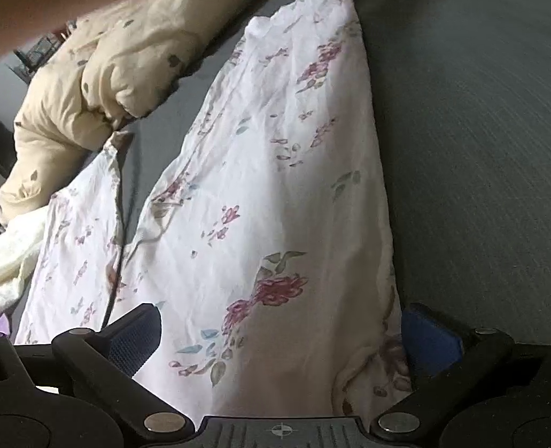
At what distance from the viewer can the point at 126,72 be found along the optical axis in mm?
616

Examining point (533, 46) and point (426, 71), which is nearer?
point (533, 46)

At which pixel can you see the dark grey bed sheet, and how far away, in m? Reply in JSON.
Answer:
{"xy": [549, 139], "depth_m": 0.160}

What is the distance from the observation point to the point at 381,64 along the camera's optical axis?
0.29m

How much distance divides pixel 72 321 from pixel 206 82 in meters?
0.38

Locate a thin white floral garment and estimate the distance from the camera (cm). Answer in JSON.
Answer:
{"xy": [276, 183], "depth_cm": 28.3}

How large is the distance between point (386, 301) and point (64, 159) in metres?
0.81

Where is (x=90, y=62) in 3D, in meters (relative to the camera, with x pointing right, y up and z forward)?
(-0.362, 0.309, 0.671)

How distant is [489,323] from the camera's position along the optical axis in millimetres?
138

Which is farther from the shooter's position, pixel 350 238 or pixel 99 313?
pixel 99 313

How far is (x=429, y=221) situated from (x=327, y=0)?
1.216 ft

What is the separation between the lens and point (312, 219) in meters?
0.24

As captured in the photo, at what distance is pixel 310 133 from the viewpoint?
29.5 cm

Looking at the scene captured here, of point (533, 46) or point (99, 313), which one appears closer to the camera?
point (533, 46)

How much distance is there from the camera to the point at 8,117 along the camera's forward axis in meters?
2.05

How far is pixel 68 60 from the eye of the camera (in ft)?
2.40

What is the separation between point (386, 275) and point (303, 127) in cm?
16.4

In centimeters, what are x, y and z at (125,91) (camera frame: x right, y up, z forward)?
(-26.2, 22.9, 63.7)

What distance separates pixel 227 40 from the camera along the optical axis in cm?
63.7
